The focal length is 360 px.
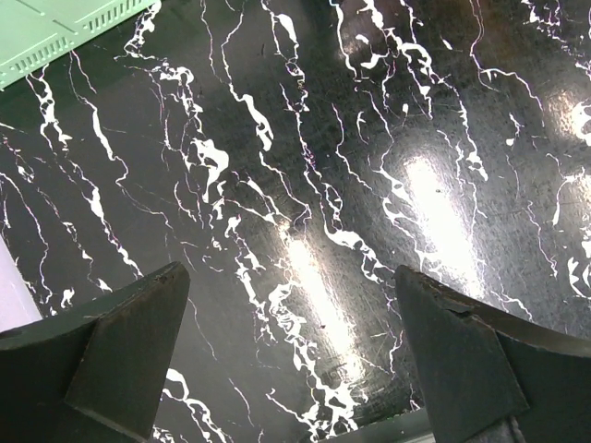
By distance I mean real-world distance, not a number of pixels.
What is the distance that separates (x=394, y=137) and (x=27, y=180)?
0.35m

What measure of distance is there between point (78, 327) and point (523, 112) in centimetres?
33.7

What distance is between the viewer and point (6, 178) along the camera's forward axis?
35.4cm

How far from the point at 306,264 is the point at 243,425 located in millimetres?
177

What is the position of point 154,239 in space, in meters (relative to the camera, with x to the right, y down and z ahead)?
(-0.136, 0.014, 0.343)

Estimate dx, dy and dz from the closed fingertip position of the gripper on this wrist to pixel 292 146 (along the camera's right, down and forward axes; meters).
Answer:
(-0.002, -0.089, 0.169)

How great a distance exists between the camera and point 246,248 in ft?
1.10

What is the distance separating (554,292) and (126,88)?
1.382ft

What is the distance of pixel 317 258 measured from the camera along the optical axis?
327mm

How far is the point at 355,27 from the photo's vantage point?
0.984 feet

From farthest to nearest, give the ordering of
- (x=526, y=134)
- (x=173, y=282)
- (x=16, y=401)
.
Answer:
(x=526, y=134) > (x=173, y=282) > (x=16, y=401)

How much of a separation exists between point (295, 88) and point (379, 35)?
0.08m

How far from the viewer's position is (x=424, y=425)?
0.34 metres

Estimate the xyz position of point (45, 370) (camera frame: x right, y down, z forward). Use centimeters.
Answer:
(-4.6, 2.7, 6.5)

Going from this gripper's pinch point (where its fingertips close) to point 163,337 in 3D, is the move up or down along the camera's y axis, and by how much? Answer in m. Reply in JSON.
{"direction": "down", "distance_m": 0.019}

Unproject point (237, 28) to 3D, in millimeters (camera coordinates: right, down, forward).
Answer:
(-51, -172, 311)

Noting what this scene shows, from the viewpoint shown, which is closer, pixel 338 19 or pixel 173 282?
pixel 173 282

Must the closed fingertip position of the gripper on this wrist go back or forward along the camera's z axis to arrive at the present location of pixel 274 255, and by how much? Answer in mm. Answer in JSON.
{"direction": "forward", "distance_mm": 182}

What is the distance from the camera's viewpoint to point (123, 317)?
9.4 cm

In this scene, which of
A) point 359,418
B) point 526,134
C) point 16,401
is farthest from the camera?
point 359,418

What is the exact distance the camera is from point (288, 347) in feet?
1.12

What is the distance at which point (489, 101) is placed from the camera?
0.966ft

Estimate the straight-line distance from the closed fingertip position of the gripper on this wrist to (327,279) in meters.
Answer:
0.18

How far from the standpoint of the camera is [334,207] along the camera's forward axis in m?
0.32

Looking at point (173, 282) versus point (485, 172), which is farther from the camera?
point (485, 172)

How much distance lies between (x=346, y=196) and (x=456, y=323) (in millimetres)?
230
